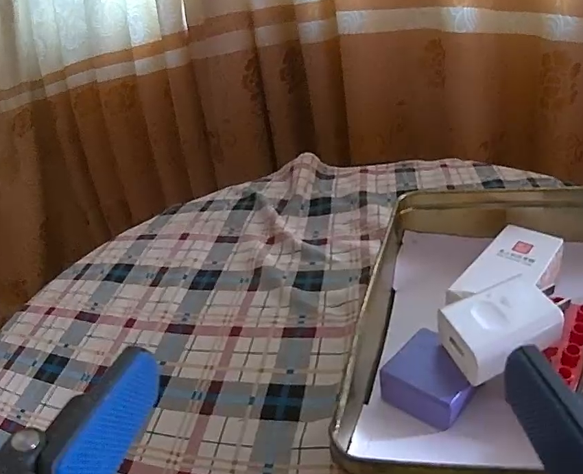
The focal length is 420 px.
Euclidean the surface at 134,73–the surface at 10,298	28 in
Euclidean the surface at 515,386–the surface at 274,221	11 in
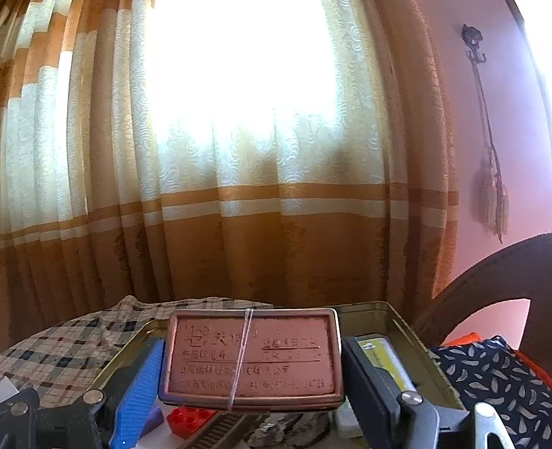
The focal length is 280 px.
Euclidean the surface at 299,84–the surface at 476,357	24 in
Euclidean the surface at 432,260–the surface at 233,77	22 in
